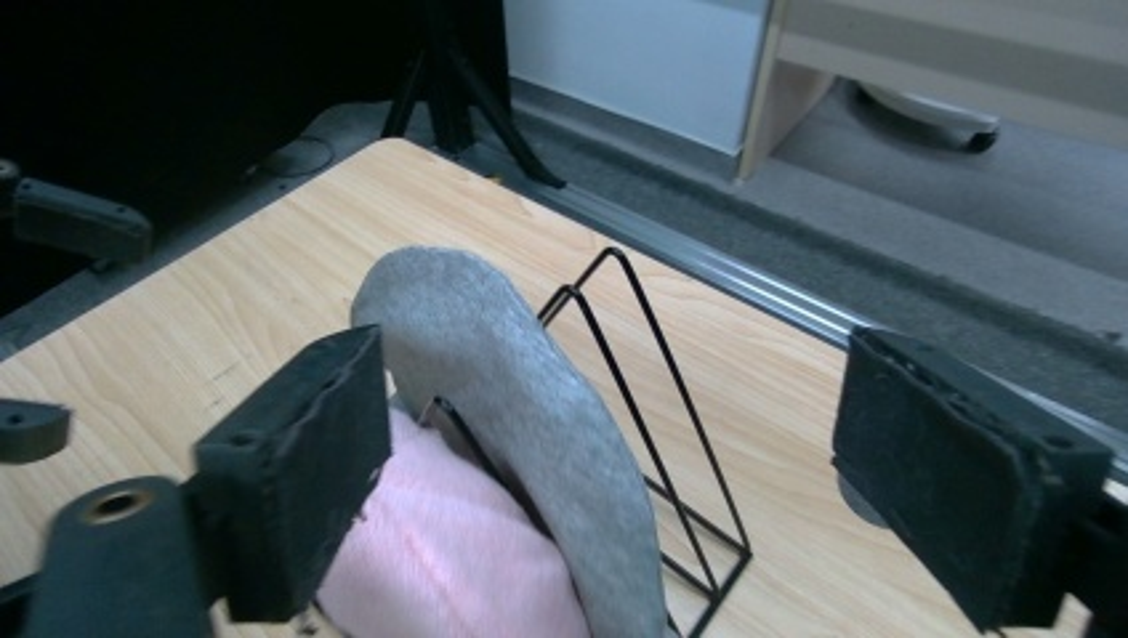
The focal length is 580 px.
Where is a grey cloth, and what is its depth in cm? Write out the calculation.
Position in the image: (472, 352)
Endpoints: (389, 256), (663, 605)
Size in pixels = √((663 - 389)² + (605 - 256)²) = 444 px
Physical size ≈ 16.6 cm
Depth = focal length × physical size / size in pixels = 580 × 16.6 / 444 = 21.7 cm
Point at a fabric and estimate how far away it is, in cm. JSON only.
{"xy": [448, 567], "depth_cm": 14.5}
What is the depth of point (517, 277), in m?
0.469
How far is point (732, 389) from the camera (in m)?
0.389
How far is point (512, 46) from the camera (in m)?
1.694
